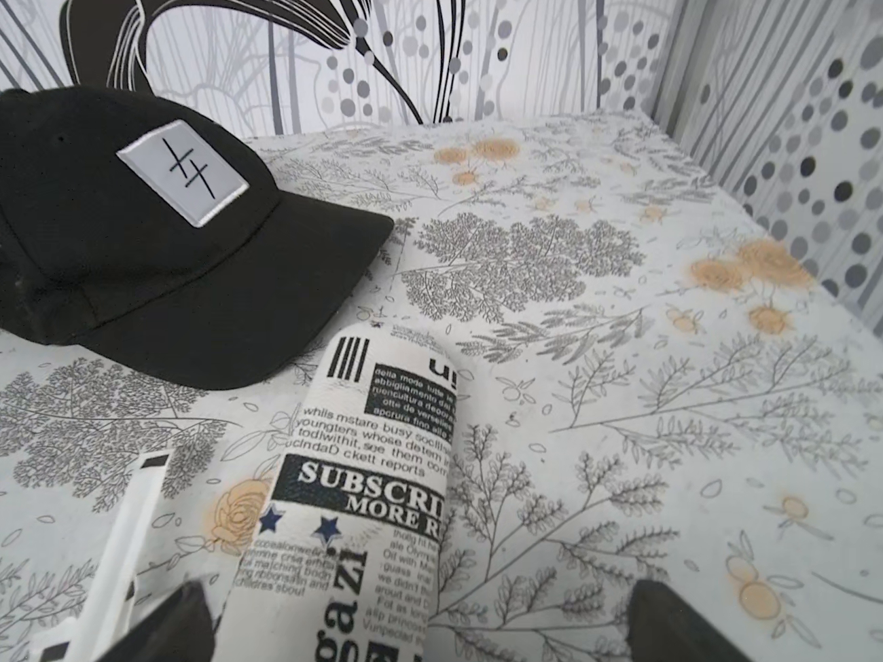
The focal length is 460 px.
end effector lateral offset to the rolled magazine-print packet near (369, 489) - 2 cm to the left
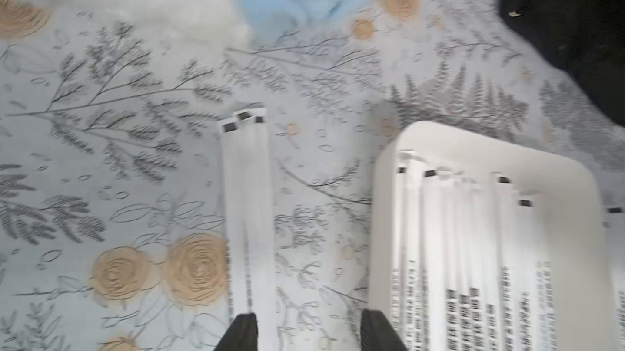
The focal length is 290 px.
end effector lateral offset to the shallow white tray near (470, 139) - 12 cm to the right
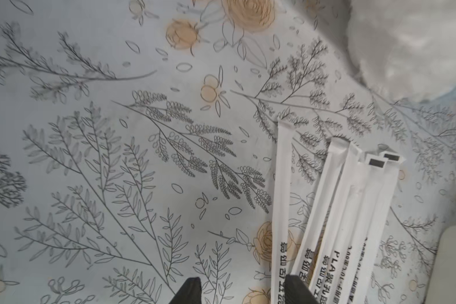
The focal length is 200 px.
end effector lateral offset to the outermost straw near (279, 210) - 3 cm to the right
